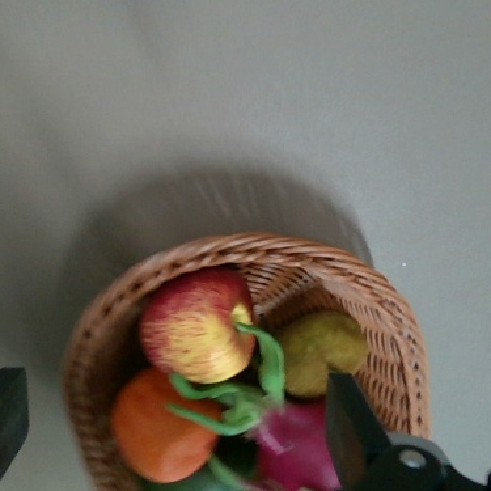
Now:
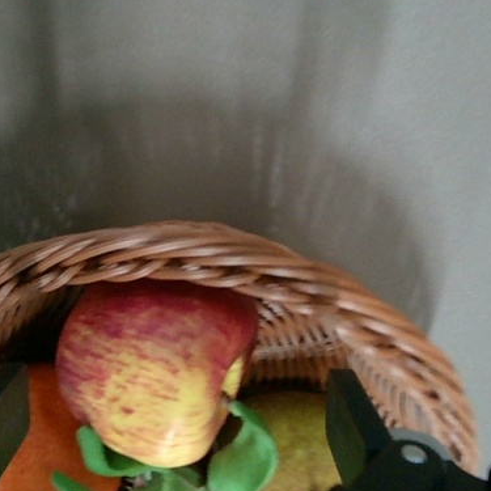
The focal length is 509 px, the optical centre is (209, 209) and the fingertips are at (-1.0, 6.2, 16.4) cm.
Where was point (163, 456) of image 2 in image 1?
[215, 367]
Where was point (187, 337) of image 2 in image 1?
[198, 300]
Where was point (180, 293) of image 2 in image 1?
[185, 281]
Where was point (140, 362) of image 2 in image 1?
[180, 323]
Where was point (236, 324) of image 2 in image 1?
[222, 283]
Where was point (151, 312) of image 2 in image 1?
[175, 297]
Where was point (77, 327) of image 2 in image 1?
[143, 324]
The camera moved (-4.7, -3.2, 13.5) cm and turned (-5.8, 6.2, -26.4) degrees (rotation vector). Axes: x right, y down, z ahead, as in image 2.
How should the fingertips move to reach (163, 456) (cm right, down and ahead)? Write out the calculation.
In image 1: (215, 367)
Lens distortion: small
Corrected for the turn = (215, 367) rotated by (5.8, -6.2, 26.4) degrees = (104, 289)
Parallax in y = 289 - 456 = -167 px
Pixels from centre = 289 - 209 = 80 px
Depth = (focal length * move down - pixels from centre * move ahead) / parallax = (509 * (-3.2) - 80 * 13.5) / (-167) = (-1628.8 - 1080) / (-167) = -2708.8 / (-167) = 16.2 cm
Right of the camera = (x - centre x) * depth / focal length = (163 - 209) * 16.2 / 509 = -1.5 cm
Down from the camera = (y - centre y) * depth / focal length = (456 - 209) * 16.2 / 509 = 7.9 cm
From the fingertips = (right, down, depth) - fingertips = (-1.5, 7.9, 16.2) - (-1.0, 6.2, 16.4) = (-0.5, 1.7, -0.2) cm
Would closing now pinch that exact spot? maybe
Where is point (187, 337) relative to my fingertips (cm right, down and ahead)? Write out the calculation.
In image 1: (198, 300)
Lens distortion: small
Corrected for the turn = (198, 300) rotated by (5.8, -6.2, 26.4) degrees = (117, 223)
Parallax in y = 223 - 337 = -114 px
Pixels from centre = 223 - 209 = 14 px
Depth = (focal length * move down - pixels from centre * move ahead) / parallax = (509 * (-3.2) - 14 * 13.5) / (-114) = (-1628.8 - 189) / (-114) = -1817.8 / (-114) = 15.9 cm
Right of the camera = (x - centre x) * depth / focal length = (187 - 209) * 15.9 / 509 = -0.7 cm
Down from the camera = (y - centre y) * depth / focal length = (337 - 209) * 15.9 / 509 = 4.0 cm
From the fingertips = (right, down, depth) - fingertips = (-0.7, 4.0, 15.9) - (-1.0, 6.2, 16.4) = (0.3, -2.2, -0.5) cm
Would closing now pinch that exact spot? no
